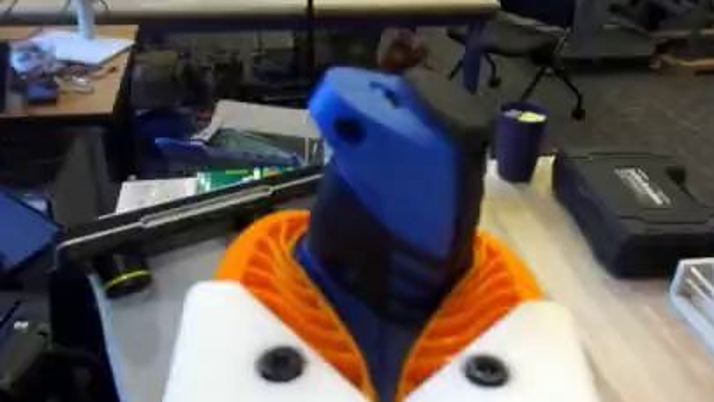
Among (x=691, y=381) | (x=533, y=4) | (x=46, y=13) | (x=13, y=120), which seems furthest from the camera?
(x=533, y=4)

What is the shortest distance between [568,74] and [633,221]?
3565 mm

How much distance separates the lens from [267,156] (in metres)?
1.254

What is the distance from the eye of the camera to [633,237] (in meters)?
0.726

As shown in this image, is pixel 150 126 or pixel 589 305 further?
pixel 150 126

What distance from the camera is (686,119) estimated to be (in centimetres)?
359.5

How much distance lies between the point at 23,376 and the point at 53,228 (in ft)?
1.397

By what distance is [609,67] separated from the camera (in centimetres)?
428.9

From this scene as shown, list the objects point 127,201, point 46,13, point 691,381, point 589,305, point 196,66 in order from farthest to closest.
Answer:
point 196,66 → point 46,13 → point 127,201 → point 589,305 → point 691,381

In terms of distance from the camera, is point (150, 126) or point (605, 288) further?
point (150, 126)

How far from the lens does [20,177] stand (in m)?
1.379

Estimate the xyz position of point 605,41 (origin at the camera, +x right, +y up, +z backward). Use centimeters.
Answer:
(170.1, 109.5, -435.4)

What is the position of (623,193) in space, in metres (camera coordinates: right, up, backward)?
(0.335, 0.010, -0.803)

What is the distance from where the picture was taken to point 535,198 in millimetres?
906

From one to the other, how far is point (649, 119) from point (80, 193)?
3.071 metres

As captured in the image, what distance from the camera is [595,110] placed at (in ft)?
11.973

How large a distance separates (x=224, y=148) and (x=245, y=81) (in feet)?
5.487

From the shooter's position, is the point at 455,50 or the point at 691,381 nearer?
the point at 691,381

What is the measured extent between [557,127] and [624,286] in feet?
9.363

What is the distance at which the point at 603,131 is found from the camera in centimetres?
342.1

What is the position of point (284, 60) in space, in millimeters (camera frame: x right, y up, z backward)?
(-333, 648, -2976)

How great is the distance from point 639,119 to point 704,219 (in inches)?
121.65

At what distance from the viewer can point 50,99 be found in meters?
1.370
